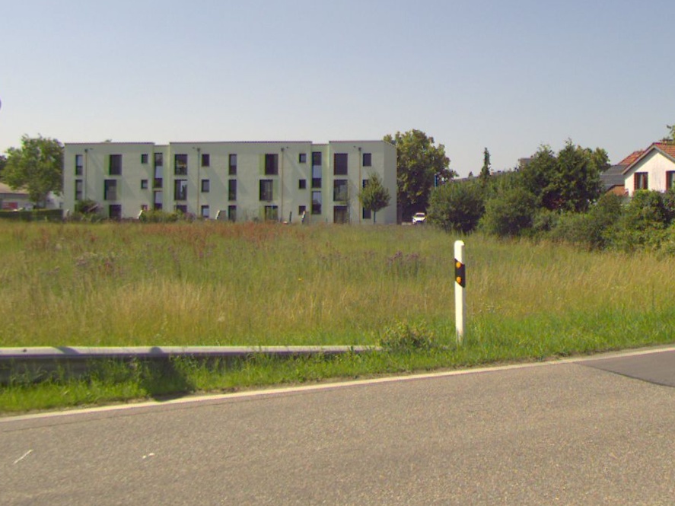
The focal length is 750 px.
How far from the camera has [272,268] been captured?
880 inches

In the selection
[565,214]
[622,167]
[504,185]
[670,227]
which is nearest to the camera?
[670,227]

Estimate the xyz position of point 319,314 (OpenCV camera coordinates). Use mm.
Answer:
(-292, 1122, 14656)

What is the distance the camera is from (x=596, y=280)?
1739cm

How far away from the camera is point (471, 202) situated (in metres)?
59.6

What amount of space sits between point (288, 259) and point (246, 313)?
430 inches

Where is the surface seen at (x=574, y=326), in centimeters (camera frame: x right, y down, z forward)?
(296, 88, 915)

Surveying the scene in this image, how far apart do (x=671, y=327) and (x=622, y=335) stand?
858 mm

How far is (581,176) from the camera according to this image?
48.7m

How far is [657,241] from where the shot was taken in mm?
30035

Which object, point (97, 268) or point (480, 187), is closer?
point (97, 268)

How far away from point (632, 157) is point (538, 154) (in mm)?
8789

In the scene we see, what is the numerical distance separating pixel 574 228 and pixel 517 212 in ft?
21.3

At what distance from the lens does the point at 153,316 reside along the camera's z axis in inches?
544

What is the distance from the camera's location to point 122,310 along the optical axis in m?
12.4

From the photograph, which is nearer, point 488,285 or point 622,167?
point 488,285

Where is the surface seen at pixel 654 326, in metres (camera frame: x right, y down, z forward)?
(3.85, 0.85, 8.86)

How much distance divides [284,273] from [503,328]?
13.6 meters

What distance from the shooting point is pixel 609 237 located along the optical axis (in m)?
38.8

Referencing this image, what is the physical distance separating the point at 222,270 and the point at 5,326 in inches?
369

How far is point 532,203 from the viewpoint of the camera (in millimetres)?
47959

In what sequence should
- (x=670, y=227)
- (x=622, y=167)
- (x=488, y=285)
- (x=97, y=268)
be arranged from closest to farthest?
1. (x=488, y=285)
2. (x=97, y=268)
3. (x=670, y=227)
4. (x=622, y=167)

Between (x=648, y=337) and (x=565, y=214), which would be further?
(x=565, y=214)
